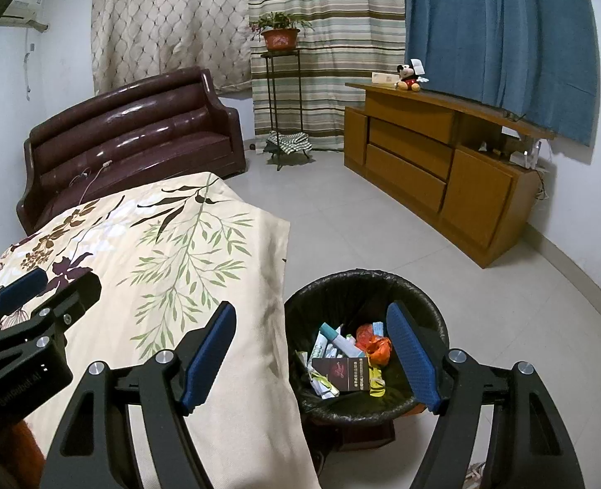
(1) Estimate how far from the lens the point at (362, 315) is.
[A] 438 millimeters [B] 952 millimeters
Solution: [A]
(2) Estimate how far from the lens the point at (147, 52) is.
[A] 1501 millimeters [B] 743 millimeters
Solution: [A]
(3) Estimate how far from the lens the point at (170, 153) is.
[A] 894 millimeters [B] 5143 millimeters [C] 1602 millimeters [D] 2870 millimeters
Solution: [C]
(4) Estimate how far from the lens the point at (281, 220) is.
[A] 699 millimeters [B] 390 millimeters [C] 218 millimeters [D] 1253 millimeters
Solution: [B]
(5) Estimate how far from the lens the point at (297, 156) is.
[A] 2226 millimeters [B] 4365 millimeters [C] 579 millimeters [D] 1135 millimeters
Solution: [A]
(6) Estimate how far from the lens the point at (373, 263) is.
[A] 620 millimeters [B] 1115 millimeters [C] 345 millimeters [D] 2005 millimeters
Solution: [B]
